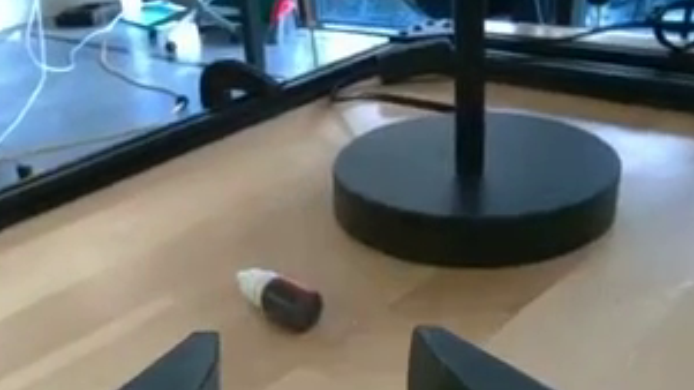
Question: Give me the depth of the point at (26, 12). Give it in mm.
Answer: 5162

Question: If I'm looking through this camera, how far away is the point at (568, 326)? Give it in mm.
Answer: 340

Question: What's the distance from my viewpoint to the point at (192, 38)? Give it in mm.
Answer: 4634

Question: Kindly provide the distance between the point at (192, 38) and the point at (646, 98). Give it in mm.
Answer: 4319

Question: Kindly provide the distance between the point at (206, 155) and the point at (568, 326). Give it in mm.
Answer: 302

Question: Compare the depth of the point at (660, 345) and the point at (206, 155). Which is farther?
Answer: point at (206, 155)

